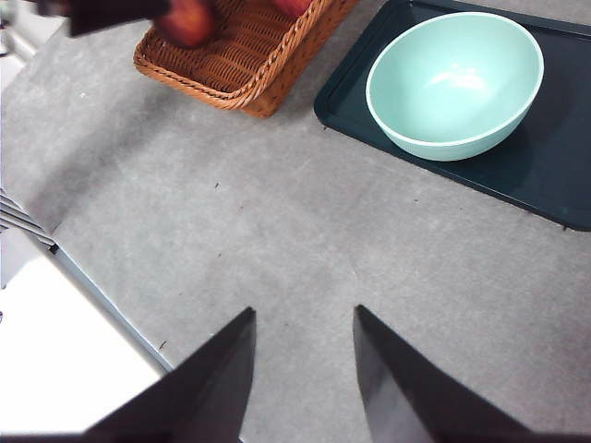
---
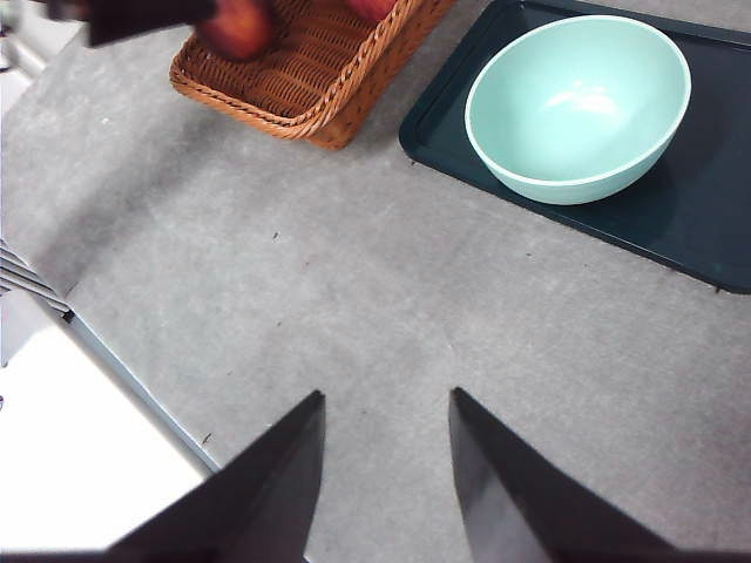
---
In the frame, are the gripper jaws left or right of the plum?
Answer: right
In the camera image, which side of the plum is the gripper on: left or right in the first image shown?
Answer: right
